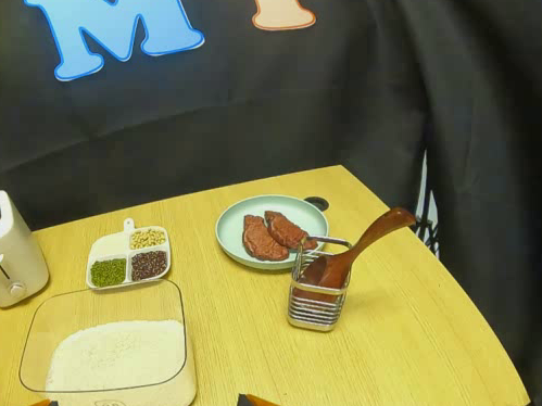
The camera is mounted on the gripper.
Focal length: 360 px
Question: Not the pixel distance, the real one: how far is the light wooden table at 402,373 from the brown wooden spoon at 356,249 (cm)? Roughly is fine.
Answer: 19

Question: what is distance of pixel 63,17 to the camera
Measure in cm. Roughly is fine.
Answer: 57

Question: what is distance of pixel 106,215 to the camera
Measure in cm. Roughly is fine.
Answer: 71

